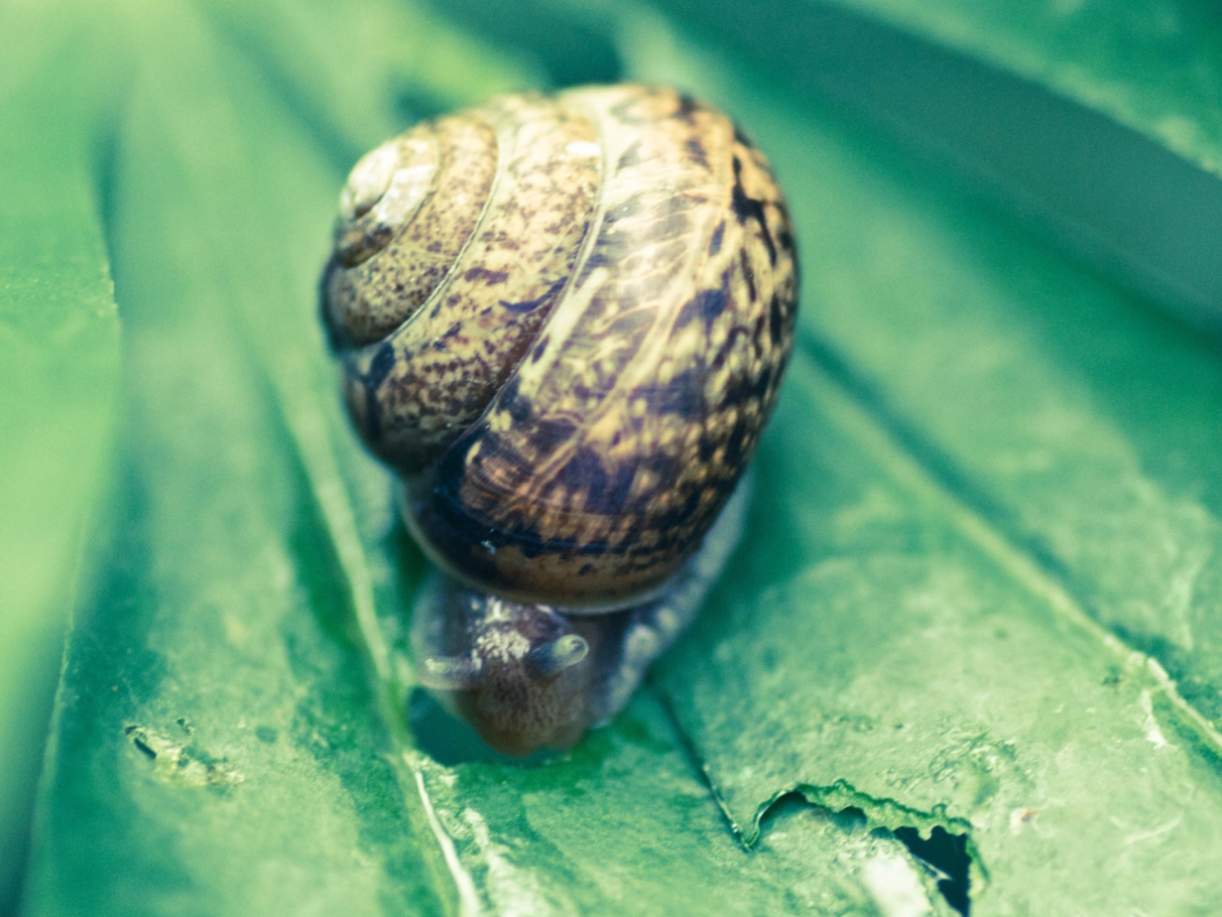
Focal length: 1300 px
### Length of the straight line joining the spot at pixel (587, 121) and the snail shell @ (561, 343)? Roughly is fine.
Close to 1 centimeter.

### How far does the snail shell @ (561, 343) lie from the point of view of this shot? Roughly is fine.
5 centimeters, roughly.

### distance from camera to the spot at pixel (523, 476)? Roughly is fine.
It's roughly 5 centimeters from the lens.

